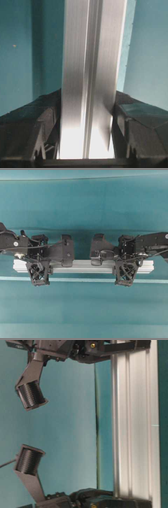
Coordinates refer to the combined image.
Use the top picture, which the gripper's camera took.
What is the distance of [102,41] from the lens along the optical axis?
0.366ft

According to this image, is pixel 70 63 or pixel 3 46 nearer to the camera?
pixel 70 63

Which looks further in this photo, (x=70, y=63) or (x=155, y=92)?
(x=155, y=92)

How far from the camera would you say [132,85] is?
0.724ft

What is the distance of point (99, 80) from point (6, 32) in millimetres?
122

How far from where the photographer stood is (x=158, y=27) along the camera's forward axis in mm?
200

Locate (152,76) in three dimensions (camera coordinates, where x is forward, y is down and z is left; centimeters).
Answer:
(21.6, -0.7, -6.6)

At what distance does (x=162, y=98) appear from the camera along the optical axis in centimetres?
22.4

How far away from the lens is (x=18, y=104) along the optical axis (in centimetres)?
22.2

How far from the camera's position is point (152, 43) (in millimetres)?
205

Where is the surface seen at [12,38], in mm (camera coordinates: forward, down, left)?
(201, -41, 65)

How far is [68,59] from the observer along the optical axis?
0.114 m

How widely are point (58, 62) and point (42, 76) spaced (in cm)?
2.2

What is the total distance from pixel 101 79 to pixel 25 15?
0.374ft

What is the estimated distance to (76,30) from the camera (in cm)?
11.1

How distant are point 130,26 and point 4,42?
115 mm
